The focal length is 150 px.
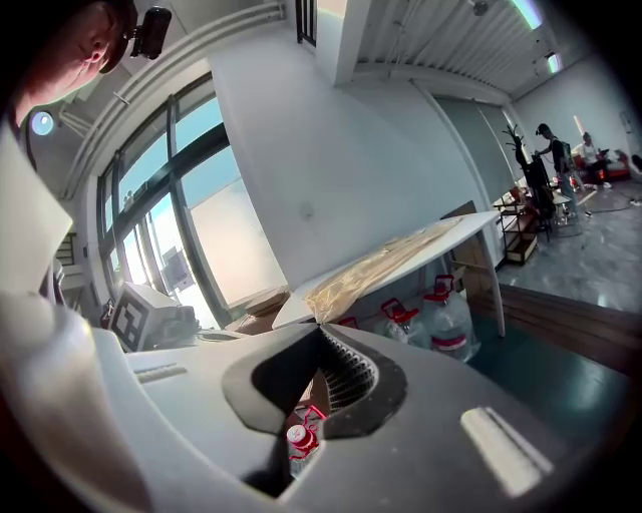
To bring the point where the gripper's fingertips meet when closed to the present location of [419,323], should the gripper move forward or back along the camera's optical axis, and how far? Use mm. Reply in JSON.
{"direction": "forward", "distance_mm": 503}

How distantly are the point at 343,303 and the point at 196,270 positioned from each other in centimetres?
171.8

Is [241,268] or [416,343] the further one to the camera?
[241,268]

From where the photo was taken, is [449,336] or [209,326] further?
[209,326]

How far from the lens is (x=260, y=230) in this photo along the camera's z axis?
1446mm

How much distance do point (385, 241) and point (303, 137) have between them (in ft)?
3.653

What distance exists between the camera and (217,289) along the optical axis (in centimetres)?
147.2

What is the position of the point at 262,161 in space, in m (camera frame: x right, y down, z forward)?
(-0.492, -0.745, 1.111)

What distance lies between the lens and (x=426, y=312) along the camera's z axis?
2.078ft

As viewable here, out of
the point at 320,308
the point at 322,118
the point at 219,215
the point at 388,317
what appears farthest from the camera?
the point at 219,215

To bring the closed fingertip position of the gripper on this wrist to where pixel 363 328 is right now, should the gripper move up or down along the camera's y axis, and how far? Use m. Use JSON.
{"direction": "down", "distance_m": 0.370}

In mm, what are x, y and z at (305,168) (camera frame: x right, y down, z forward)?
(-128, -660, 1126)

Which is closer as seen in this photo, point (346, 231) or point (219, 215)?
point (346, 231)

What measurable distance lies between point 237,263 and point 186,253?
0.654 meters

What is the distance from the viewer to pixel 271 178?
1125mm

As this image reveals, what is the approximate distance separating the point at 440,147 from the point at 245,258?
235.0cm

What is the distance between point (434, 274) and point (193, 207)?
2366mm

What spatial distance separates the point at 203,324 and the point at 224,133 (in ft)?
7.445

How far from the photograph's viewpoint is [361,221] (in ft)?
3.802

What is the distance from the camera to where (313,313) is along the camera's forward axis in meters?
0.523

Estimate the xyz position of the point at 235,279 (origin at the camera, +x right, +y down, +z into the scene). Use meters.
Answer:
(-0.923, 0.302, 1.484)

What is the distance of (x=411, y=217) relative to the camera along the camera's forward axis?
45.97 inches

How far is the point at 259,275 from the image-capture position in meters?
1.481

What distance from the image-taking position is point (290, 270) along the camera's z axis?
3.816 ft

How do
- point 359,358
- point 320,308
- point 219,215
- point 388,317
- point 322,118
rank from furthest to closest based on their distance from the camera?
1. point 219,215
2. point 322,118
3. point 388,317
4. point 320,308
5. point 359,358

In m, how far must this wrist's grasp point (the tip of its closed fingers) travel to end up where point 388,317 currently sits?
0.770

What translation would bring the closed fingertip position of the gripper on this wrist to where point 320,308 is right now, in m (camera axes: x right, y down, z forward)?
(0.004, 0.151, 0.414)
